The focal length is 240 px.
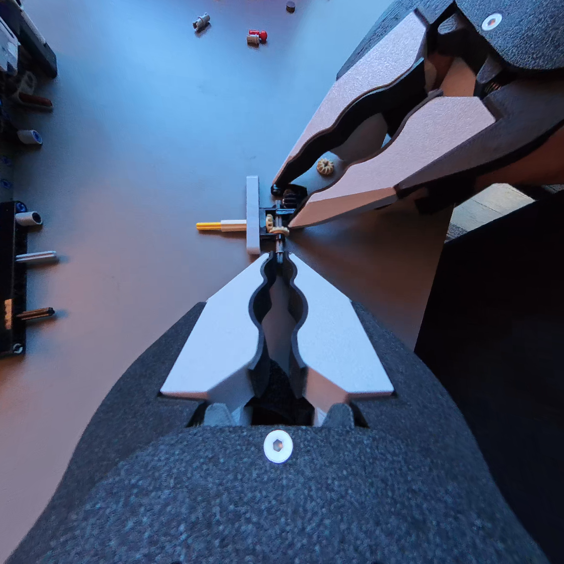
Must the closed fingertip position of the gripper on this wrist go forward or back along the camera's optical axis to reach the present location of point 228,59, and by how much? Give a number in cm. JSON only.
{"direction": "forward", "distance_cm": 3.4}

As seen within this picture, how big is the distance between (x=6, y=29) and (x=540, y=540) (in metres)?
0.344

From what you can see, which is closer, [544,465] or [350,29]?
[544,465]

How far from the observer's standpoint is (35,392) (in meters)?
0.120

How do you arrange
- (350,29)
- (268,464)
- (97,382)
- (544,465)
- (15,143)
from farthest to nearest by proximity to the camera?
1. (350,29)
2. (15,143)
3. (97,382)
4. (544,465)
5. (268,464)

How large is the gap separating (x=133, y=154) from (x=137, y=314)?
0.354 ft

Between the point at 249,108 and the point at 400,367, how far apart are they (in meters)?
0.199

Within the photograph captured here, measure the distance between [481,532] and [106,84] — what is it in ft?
0.895

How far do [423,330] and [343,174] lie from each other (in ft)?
0.383

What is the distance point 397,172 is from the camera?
0.109 meters

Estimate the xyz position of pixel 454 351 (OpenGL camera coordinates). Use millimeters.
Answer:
(104, -42, -143)

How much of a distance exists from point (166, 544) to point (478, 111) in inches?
6.17

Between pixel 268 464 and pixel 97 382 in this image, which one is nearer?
pixel 268 464

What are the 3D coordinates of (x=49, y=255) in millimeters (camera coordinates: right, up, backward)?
(-129, 15, -131)

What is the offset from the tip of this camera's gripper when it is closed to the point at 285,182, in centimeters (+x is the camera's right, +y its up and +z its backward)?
(0.2, 5.1, -0.4)

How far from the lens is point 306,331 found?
83 millimetres

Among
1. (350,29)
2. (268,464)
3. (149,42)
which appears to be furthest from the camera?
(350,29)

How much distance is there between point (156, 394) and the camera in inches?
2.50

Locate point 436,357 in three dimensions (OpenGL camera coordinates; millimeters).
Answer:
(97, -47, -149)

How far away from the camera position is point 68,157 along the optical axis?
152mm

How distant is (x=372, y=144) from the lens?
161 mm

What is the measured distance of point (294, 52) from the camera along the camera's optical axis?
0.198 m

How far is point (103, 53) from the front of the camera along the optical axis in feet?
0.569

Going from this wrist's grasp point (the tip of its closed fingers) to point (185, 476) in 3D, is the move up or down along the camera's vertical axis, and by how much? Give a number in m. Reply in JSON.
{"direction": "down", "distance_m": 0.052}

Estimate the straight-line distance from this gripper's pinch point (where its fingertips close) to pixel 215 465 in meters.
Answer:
0.118

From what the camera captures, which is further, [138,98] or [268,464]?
[138,98]

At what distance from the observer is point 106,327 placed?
0.431 feet
